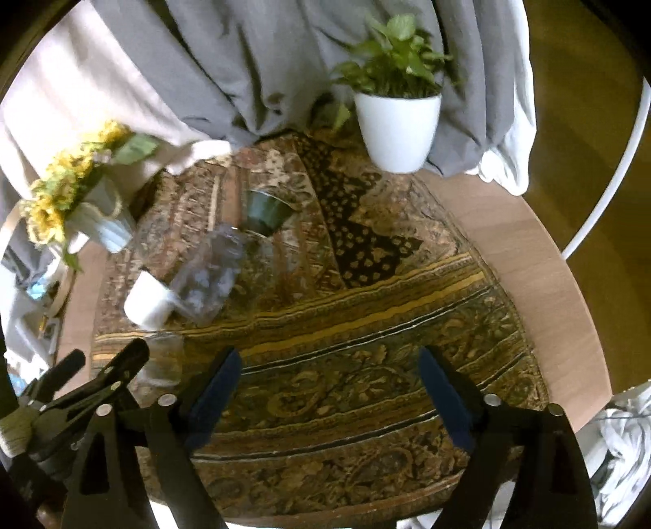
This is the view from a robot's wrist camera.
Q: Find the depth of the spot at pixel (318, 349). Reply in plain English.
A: In this image, the depth of the spot at pixel (318, 349) is roughly 26.4 centimetres.
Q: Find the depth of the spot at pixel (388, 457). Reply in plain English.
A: In this image, the depth of the spot at pixel (388, 457) is roughly 19.4 centimetres.
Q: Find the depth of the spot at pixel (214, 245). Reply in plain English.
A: In this image, the depth of the spot at pixel (214, 245) is roughly 28.5 centimetres.
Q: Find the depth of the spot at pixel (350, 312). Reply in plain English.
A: In this image, the depth of the spot at pixel (350, 312) is roughly 28.2 centimetres.
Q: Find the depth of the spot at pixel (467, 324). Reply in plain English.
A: In this image, the depth of the spot at pixel (467, 324) is roughly 25.3 centimetres.
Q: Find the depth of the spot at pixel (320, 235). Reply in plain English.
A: In this image, the depth of the spot at pixel (320, 235) is roughly 34.7 centimetres.
